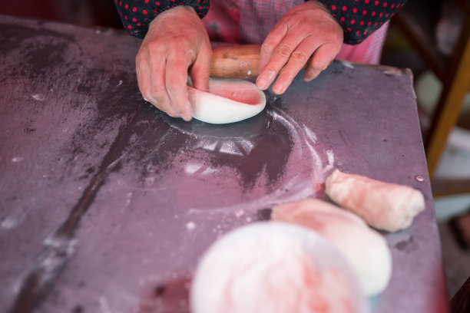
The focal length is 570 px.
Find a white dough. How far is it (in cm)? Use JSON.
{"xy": [345, 238], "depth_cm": 67.3}
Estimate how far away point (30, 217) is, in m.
0.738
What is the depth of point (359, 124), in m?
0.872
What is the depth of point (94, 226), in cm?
73.1
